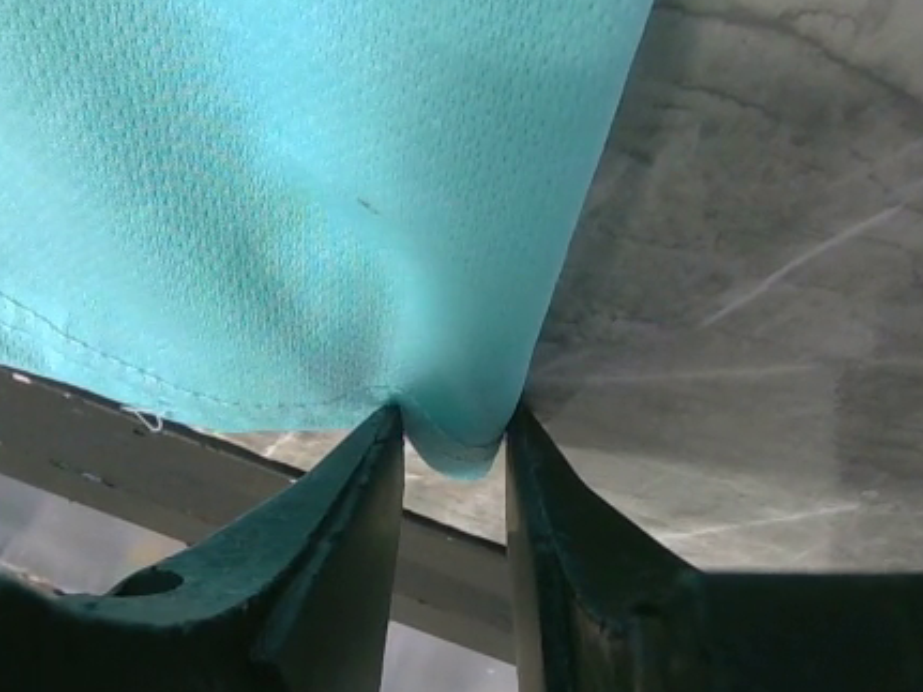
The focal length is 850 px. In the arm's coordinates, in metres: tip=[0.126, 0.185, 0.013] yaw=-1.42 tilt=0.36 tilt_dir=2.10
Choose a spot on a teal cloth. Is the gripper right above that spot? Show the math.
Teal cloth: at (195, 116)
Where the gripper would land: (452, 425)
Gap right in the image ~ -0.026 m
Gap up in the image ~ 0.069 m
Image right, in the arm's axes = (cos(yaw), sin(yaw)) = (cos(-1.42), sin(-1.42)) = (0.150, -0.989)
Image up, in the arm's axes = (-sin(yaw), cos(yaw)) = (0.989, 0.150)
Move = gap right * image right + gap up * image up = -0.026 * (0.150, -0.989) + 0.069 * (0.989, 0.150) = (0.064, 0.036) m
Goal = tip + move = (0.126, 0.185) + (0.064, 0.036) = (0.190, 0.221) m
Length of the move = sqrt(0.064**2 + 0.036**2) = 0.073 m
Lined up (within 0.02 m)? 0.073 >= 0.02, so no
